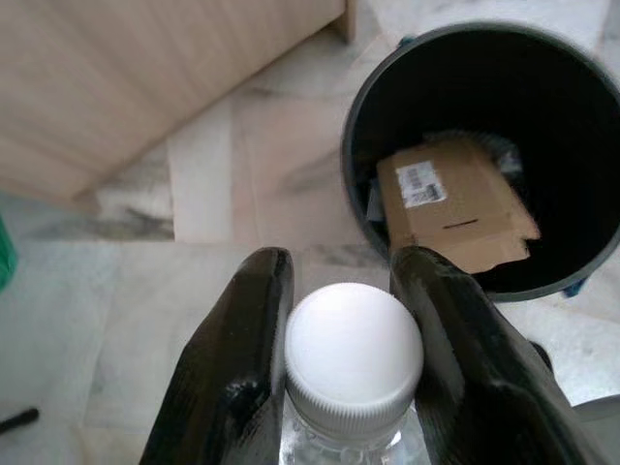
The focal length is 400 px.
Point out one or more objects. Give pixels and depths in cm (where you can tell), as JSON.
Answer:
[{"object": "cardboard box", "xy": [454, 199], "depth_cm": 49.0}, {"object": "clear plastic bottle", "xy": [354, 363]}]

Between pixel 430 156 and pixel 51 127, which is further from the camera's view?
pixel 430 156

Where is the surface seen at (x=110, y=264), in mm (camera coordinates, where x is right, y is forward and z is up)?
(-384, 740, -65)

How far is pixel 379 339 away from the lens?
7.5 centimetres

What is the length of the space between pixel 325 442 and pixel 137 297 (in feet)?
2.403

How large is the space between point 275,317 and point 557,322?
0.693 meters

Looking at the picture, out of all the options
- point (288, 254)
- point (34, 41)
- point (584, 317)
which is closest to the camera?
point (288, 254)

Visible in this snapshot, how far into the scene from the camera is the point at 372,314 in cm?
7.8

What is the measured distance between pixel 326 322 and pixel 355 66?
2.431ft

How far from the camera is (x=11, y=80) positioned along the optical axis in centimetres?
40.9

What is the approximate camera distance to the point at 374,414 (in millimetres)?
67

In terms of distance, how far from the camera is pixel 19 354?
0.748 metres

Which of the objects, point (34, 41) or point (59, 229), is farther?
point (59, 229)

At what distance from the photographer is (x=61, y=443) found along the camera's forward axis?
69.8cm

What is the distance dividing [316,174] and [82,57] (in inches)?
15.67

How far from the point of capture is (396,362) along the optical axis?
72 mm

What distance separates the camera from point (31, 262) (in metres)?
0.779

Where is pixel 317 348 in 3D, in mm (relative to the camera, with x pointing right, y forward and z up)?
(1, 74, -22)
